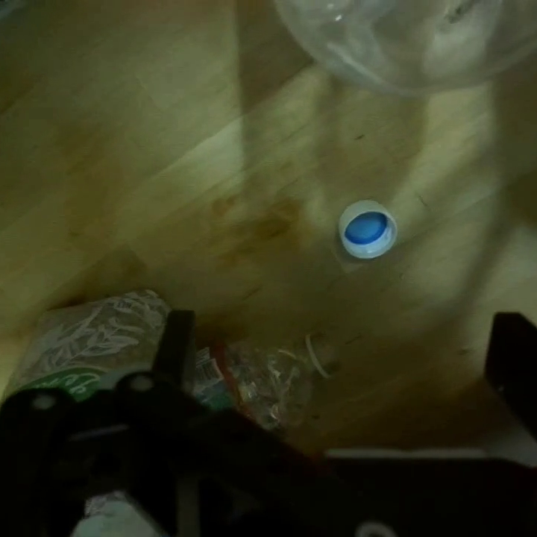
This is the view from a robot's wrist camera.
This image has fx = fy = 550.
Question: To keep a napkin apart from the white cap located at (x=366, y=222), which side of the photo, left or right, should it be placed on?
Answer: left

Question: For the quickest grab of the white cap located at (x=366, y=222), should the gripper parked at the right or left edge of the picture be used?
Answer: right

